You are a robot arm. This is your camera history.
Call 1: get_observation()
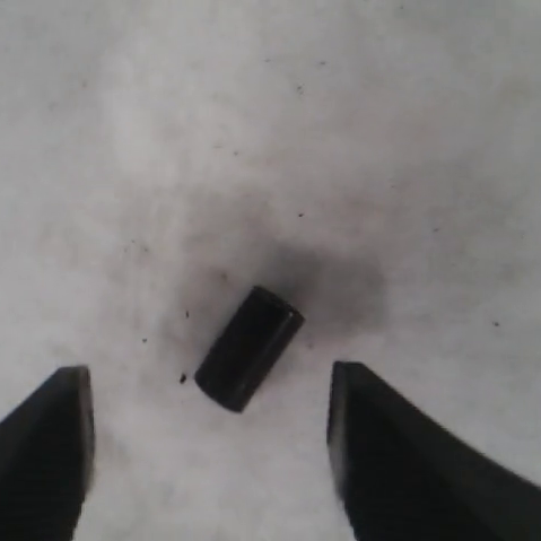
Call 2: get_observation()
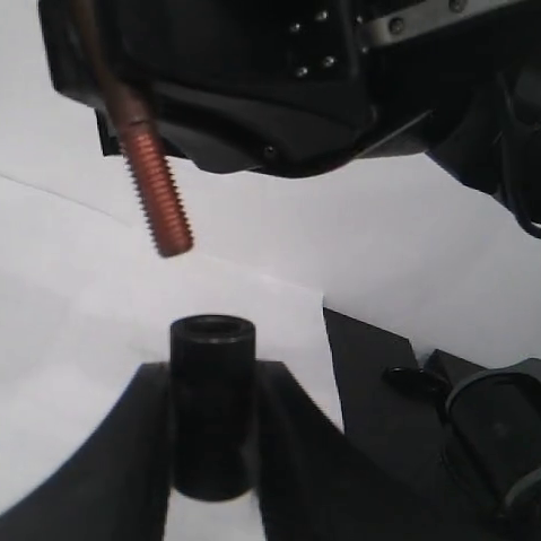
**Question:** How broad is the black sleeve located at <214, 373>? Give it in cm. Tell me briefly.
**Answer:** About 1.5 cm, judging by the image.

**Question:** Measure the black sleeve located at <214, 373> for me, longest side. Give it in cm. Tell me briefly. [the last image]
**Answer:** Somewhere around 3.5 cm.

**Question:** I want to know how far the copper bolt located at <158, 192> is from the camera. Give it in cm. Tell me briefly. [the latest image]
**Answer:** Approximately 12.9 cm.

